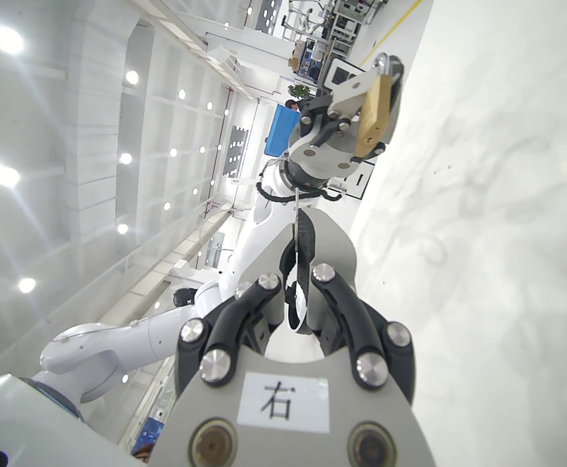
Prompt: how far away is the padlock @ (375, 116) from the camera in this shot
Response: 0.125 metres

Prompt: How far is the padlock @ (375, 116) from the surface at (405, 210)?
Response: 0.232 metres

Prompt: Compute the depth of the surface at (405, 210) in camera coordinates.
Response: 0.312 metres

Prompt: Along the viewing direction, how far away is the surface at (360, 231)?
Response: 0.457 metres

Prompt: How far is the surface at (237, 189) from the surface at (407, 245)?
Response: 6.032 metres

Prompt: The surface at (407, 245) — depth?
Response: 0.288 metres

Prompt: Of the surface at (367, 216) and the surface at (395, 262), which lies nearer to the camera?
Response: the surface at (395, 262)

